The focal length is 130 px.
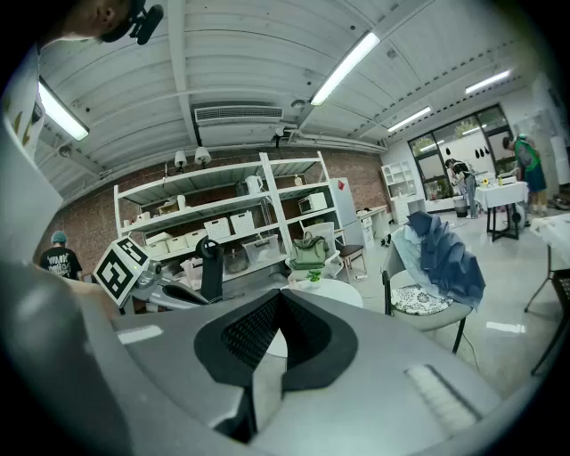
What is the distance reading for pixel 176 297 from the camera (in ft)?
0.584

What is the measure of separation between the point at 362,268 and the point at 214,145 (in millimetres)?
3085

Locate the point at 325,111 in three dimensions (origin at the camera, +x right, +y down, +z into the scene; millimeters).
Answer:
(782, -2162, 2074)

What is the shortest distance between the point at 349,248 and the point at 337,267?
55.7cm

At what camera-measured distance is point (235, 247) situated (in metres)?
1.924

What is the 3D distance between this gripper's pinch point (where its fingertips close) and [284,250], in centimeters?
163.5

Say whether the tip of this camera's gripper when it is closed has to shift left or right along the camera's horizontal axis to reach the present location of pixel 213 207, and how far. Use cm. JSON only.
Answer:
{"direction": "left", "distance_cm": 80.3}

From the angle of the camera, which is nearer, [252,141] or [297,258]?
[297,258]

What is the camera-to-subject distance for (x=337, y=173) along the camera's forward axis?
299.5cm

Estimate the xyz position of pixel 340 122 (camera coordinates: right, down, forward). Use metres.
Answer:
(1.263, -2.307, 2.481)

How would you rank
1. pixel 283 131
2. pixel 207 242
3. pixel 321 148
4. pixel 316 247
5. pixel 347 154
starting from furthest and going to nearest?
pixel 347 154, pixel 321 148, pixel 283 131, pixel 316 247, pixel 207 242

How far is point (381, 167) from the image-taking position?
3483 millimetres

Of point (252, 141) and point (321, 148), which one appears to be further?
point (321, 148)

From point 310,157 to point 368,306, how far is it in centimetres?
284.2

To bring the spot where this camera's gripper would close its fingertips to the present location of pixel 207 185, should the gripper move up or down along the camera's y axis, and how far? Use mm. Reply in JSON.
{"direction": "up", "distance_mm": 635}

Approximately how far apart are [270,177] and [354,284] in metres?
1.747

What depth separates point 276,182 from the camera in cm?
235.2

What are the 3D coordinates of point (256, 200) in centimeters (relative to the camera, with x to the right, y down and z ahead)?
(-39.9, -34.1, 189.7)

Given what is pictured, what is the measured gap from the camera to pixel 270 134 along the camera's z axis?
83.00 inches

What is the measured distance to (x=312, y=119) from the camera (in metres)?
2.275

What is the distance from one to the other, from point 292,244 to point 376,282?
115.9 cm

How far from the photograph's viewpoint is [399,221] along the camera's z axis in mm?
3146

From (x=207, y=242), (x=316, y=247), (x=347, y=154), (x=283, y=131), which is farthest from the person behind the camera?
(x=347, y=154)

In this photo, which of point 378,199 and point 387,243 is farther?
point 378,199

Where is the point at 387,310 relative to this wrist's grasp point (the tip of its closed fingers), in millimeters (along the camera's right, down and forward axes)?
(529, 382, 406)

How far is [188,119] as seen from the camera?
4.184 feet

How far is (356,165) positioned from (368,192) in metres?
0.838
